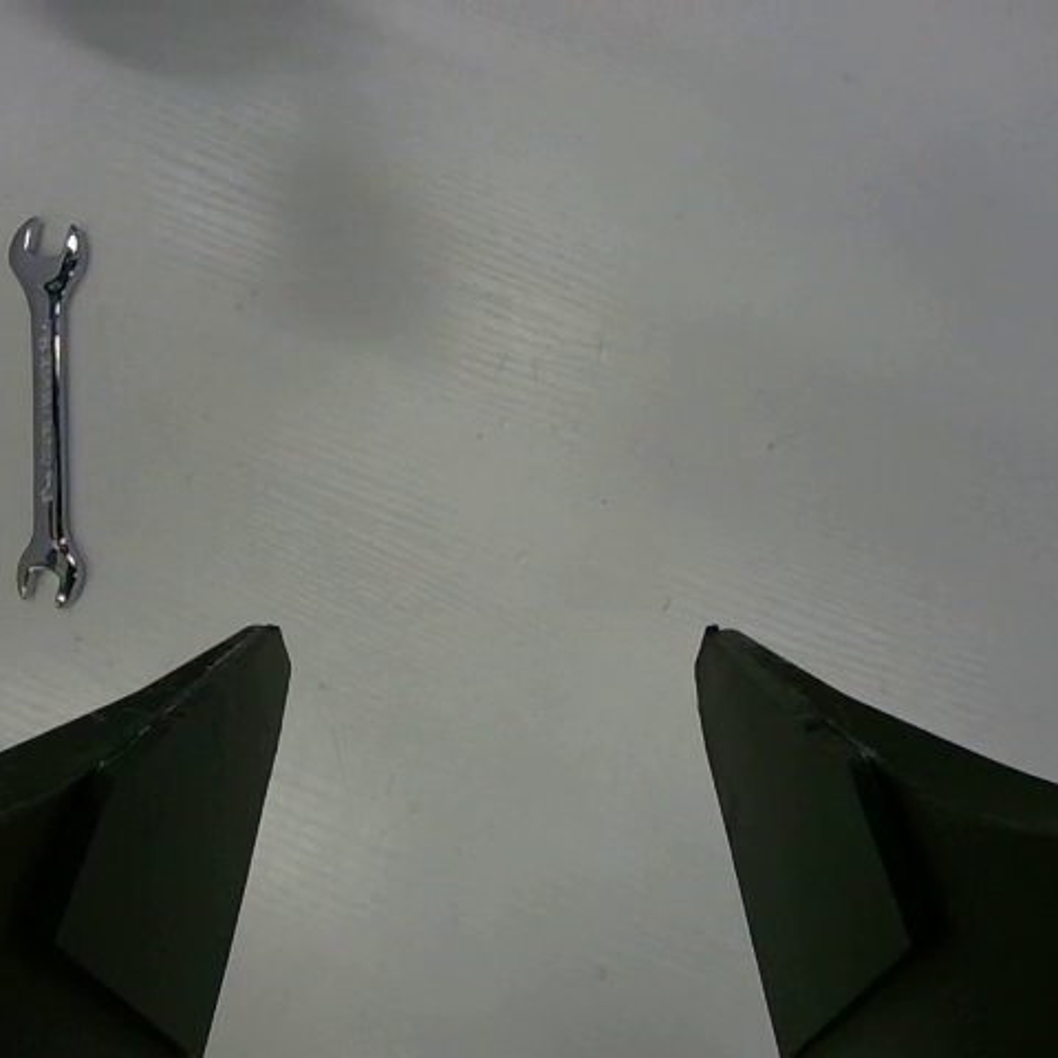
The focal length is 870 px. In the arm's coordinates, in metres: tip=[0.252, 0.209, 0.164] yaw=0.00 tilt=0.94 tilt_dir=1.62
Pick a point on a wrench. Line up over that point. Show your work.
Wrench: pixel (49, 276)
Where the gripper would land: (525, 622)
Offset right in the image: about -0.182 m
Offset up in the image: about 0.133 m
Image right, in the arm's axes = (cos(yaw), sin(yaw)) = (cos(0.00), sin(0.00)) = (1.000, 0.000)
Image up, in the arm's axes = (-sin(yaw), cos(yaw)) = (0.000, 1.000)
Move = offset right * image right + offset up * image up = -0.182 * (1.000, 0.000) + 0.133 * (0.000, 1.000) = (-0.182, 0.133) m
Target = tip + move = (0.252, 0.209) + (-0.182, 0.133) = (0.070, 0.342) m
Distance to move = sqrt((-0.182)^2 + 0.133^2) = 0.225 m
Lined up already (within 0.02 m)? 0.225 >= 0.02, so no
